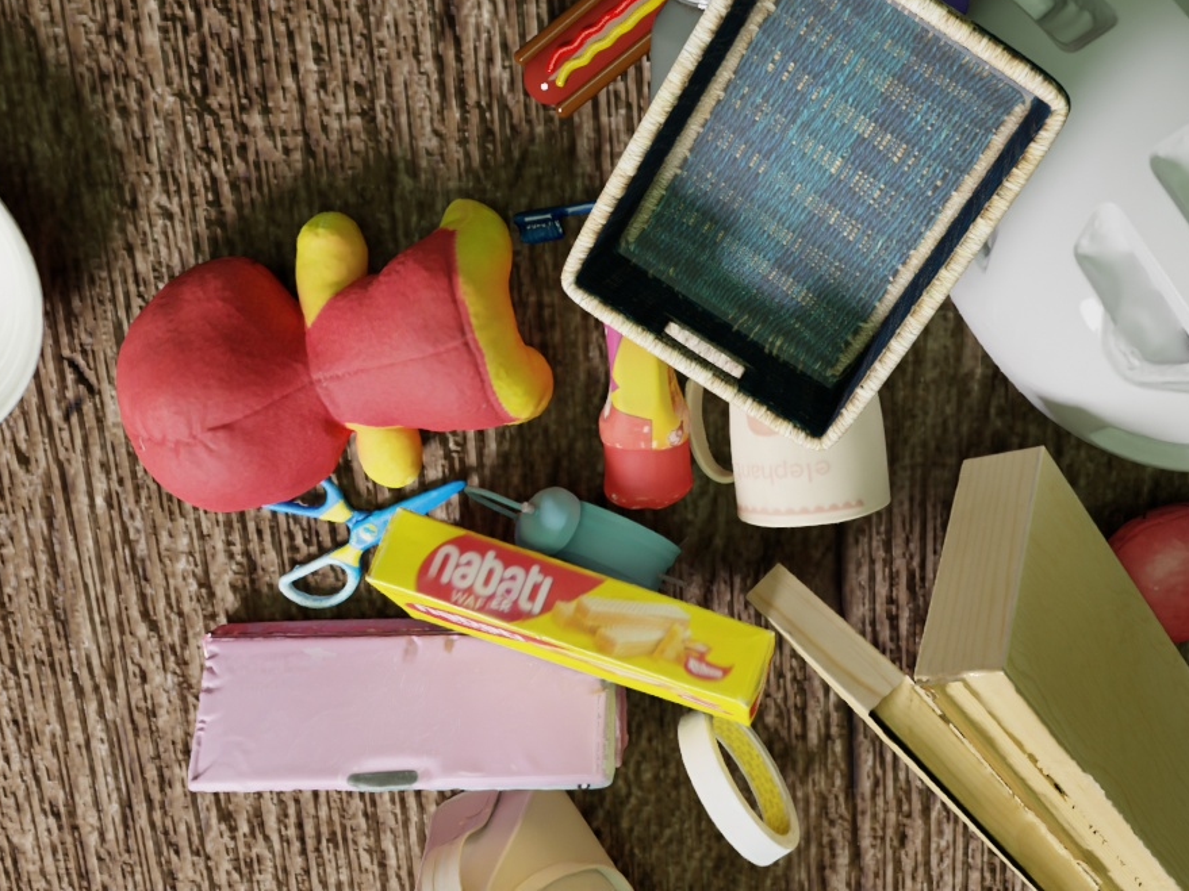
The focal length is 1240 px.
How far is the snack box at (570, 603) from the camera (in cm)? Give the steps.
Edges: (374, 551), (765, 680)
Actual size across the line of sight: about 21.2 cm
Size in the image = sqrt((765 - 374)^2 + (680 - 551)^2) = 412 px
Distance from the camera = focal length * actual size / size in the image = 1240 * 21.2 / 412 = 63.8 cm
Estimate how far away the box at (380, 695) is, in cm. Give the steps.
Edges: (197, 709), (624, 706)
Actual size across the line of sight: about 23.6 cm
Size in the image = sqrt((624 - 197)^2 + (709 - 706)^2) = 427 px
Distance from the camera = focal length * actual size / size in the image = 1240 * 23.6 / 427 = 68.5 cm
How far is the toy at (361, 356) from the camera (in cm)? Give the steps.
Edges: (122, 425), (513, 304)
Actual size across the line of sight: about 20.7 cm
Size in the image = sqrt((513 - 122)^2 + (425 - 304)^2) = 409 px
Distance from the camera = focal length * actual size / size in the image = 1240 * 20.7 / 409 = 62.8 cm
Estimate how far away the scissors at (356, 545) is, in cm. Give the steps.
Edges: (292, 568), (459, 492)
Actual size across the line of sight: about 10.3 cm
Size in the image = sqrt((459 - 292)^2 + (568 - 492)^2) = 183 px
Distance from the camera = focal length * actual size / size in the image = 1240 * 10.3 / 183 = 69.8 cm
